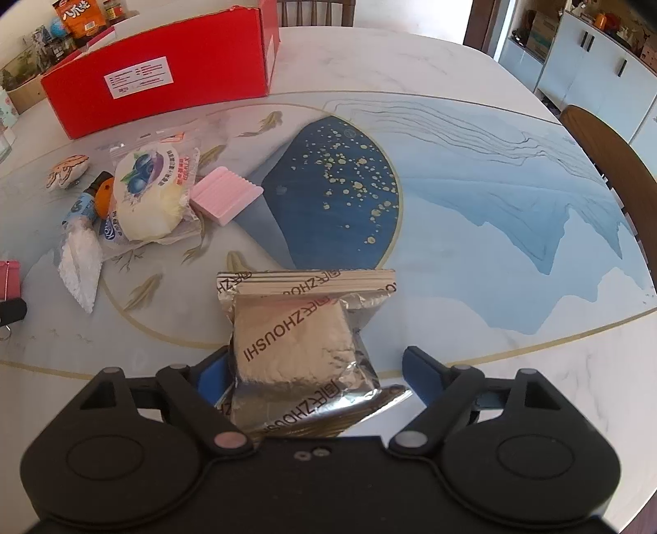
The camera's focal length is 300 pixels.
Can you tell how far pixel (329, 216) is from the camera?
Around 20.6 centimetres.
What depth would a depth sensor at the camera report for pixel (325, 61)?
Maybe 33.6 centimetres.
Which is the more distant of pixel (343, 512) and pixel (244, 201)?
Pixel (244, 201) is further away.
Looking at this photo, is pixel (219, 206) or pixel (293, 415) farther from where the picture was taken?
That would be pixel (219, 206).
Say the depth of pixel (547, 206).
Roughly 22.1 centimetres from the viewpoint.
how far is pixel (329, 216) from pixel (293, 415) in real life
Roughly 13.6 centimetres in a straight line.
